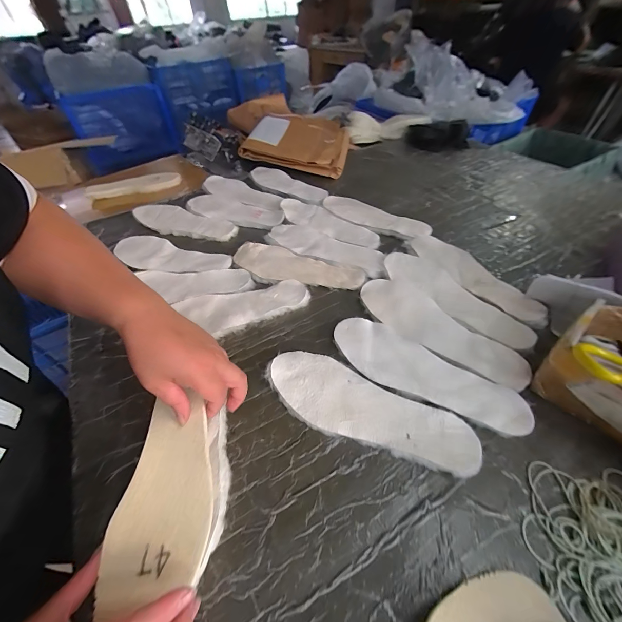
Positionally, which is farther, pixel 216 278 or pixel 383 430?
pixel 216 278

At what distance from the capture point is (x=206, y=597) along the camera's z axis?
25.0cm

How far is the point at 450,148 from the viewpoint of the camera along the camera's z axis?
3.041ft

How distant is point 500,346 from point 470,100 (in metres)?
1.073

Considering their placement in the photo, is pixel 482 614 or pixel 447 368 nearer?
pixel 482 614

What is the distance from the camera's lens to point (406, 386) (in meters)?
0.371

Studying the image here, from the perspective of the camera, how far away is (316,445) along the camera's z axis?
0.339 m

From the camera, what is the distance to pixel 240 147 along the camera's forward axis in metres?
0.811

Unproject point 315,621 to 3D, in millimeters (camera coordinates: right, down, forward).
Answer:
(4, 257, 239)

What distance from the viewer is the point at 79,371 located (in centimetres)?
41.0

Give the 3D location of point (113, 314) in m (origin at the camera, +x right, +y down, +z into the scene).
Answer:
(-0.191, 0.004, 0.278)

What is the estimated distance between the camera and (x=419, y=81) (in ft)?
3.609

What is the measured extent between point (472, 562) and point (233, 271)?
19.65 inches

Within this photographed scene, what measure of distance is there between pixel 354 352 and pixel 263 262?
26.4 cm

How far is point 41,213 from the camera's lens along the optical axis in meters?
0.290

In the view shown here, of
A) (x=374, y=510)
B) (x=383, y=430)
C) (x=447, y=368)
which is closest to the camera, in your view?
(x=374, y=510)

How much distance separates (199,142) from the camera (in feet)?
2.950

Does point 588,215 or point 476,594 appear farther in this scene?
point 588,215

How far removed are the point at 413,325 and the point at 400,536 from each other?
0.856 feet

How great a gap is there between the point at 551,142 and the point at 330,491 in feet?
5.331

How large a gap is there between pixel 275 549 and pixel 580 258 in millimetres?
690

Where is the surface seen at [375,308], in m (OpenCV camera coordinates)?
(0.105, -0.004, 0.473)

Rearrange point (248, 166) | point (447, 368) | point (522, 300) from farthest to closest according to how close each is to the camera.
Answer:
point (248, 166) > point (522, 300) > point (447, 368)
